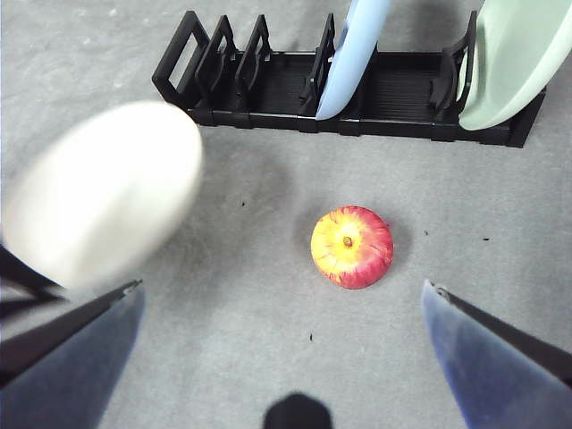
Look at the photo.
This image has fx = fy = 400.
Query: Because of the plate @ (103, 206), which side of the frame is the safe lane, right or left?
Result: Right
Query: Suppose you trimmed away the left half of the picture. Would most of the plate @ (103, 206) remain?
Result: No
